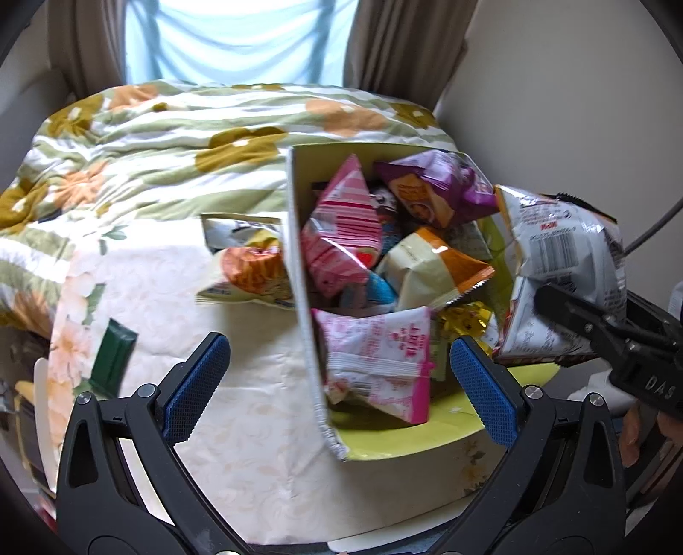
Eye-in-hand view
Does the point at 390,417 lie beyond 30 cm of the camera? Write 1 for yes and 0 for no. 0
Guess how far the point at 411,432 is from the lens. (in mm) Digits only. 173
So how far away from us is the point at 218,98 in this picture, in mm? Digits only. 811
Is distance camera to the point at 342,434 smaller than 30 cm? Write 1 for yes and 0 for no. 1
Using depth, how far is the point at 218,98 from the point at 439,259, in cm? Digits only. 104.2
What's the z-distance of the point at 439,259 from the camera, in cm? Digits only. 22.6
